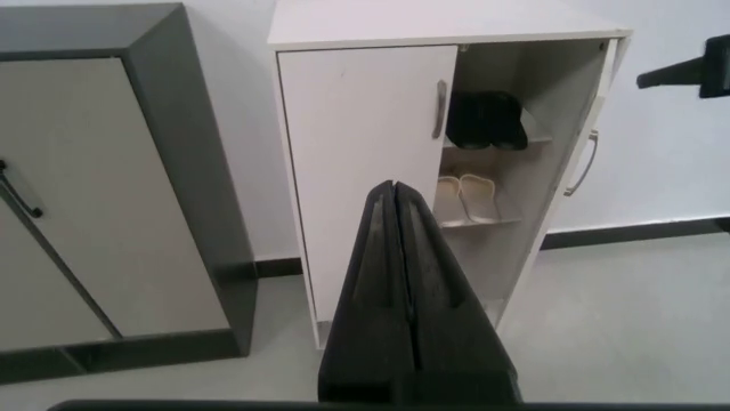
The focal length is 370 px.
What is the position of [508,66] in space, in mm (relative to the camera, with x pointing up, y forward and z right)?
(331, 829, 326)

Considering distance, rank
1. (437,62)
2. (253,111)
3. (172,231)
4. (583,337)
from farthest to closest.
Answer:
(583,337), (253,111), (172,231), (437,62)

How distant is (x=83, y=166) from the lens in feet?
1.880

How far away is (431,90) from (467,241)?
60.1cm

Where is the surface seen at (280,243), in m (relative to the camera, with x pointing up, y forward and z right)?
(-0.090, 1.100, -0.247)

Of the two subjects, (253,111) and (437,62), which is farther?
(253,111)

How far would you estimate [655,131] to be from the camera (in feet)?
3.397

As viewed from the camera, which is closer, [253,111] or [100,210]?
[100,210]

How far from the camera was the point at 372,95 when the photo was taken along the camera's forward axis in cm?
55.6

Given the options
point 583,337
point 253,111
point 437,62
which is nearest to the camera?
point 437,62

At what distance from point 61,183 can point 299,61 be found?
432mm

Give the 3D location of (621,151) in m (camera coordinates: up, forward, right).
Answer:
(0.182, 1.069, 0.751)

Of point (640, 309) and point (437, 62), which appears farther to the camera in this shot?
point (640, 309)

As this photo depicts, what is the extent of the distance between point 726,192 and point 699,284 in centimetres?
33.8

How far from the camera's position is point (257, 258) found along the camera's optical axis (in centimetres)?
112.3

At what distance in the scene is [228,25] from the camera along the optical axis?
72.0 centimetres

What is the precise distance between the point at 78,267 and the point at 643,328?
1436 millimetres

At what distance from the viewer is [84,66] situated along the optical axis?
48.5 cm

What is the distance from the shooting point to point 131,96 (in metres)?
0.516

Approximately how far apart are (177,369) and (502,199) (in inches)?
36.23

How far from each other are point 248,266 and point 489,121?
727 millimetres

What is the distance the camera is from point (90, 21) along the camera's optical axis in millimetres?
583

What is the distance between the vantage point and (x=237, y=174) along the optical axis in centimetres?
93.0
